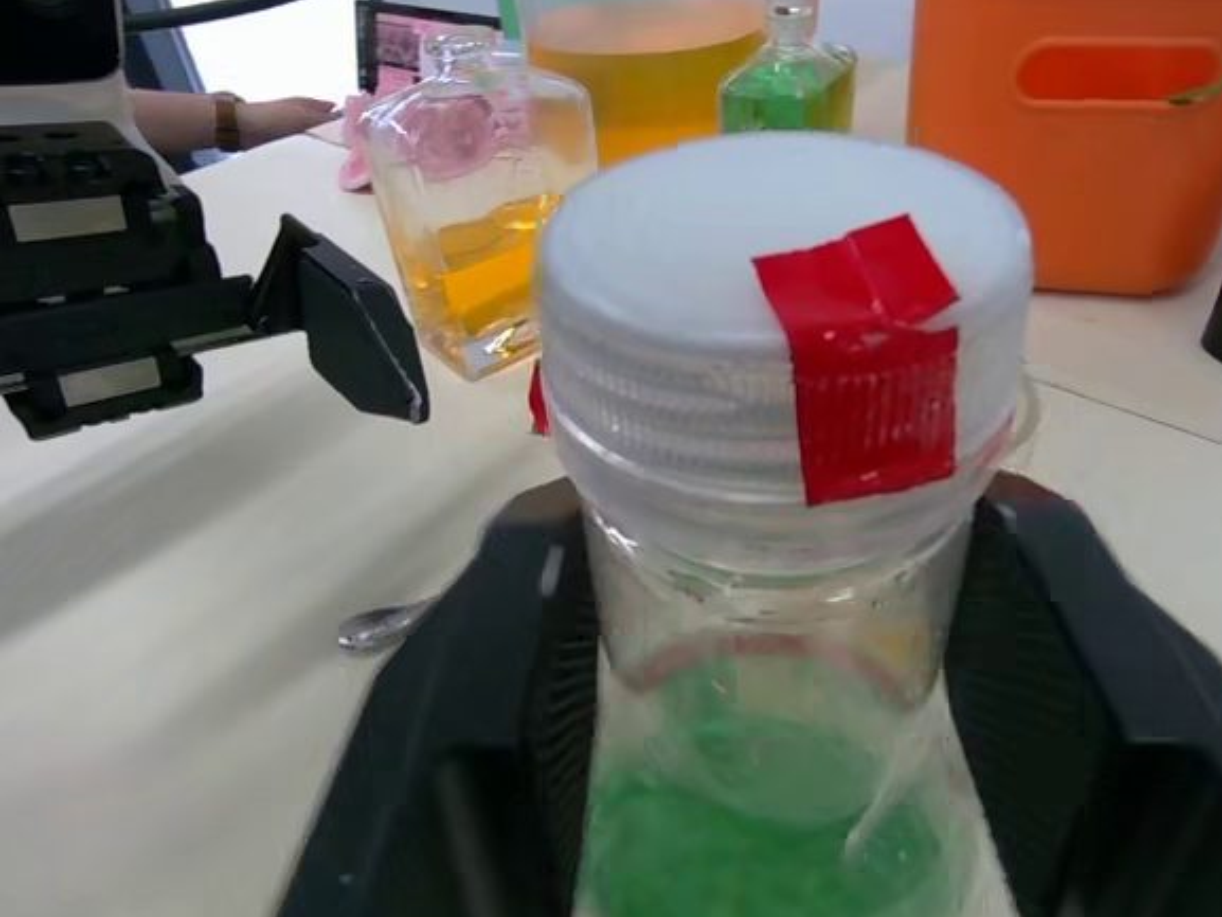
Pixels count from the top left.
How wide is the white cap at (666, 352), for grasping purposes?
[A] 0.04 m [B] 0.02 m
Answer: A
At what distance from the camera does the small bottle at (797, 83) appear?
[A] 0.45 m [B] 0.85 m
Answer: A
